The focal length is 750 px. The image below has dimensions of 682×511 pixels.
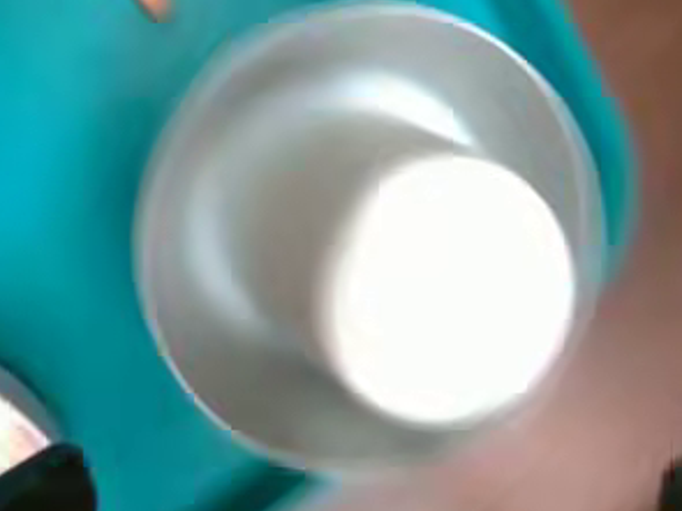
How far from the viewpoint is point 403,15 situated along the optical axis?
185mm

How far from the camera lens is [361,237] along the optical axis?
0.147 m

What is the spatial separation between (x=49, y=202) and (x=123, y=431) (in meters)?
0.072

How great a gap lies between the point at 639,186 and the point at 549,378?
0.245 feet

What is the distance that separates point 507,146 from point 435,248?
0.089 metres

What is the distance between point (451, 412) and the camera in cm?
15.9

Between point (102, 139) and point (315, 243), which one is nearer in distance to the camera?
point (315, 243)

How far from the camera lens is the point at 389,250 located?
149mm

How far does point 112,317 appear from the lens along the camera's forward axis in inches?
8.84

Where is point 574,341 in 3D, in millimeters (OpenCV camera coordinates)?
(82, 30, 262)

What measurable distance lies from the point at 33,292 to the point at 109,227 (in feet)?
0.091

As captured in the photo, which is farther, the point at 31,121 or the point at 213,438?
the point at 213,438

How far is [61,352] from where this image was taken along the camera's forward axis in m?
0.223

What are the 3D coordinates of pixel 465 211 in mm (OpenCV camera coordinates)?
(25, -9, 149)

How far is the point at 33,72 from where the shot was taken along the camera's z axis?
0.682ft

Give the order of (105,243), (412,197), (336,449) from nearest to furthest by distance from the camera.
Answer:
(412,197)
(336,449)
(105,243)

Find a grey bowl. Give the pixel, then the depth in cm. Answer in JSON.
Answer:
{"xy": [241, 218], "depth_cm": 20.8}

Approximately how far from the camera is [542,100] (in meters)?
0.202
